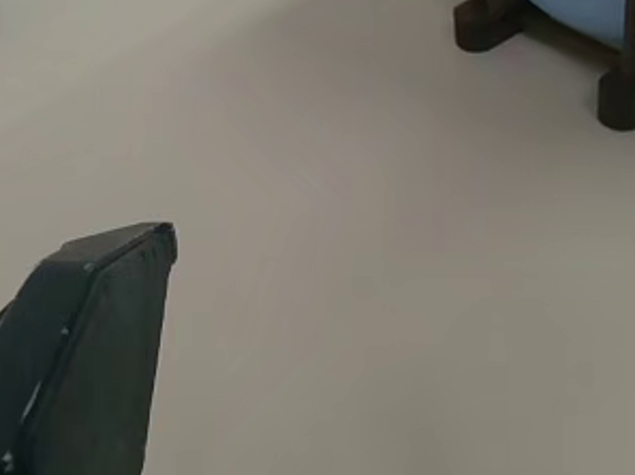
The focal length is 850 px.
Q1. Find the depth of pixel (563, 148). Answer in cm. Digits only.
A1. 35.5

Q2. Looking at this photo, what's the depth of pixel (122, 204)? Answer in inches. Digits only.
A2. 14.9

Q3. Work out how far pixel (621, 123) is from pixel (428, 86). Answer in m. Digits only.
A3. 0.095

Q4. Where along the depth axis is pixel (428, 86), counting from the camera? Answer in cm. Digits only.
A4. 40.2

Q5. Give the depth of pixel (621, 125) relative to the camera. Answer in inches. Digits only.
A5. 13.8

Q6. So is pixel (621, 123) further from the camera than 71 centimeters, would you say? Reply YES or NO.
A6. NO

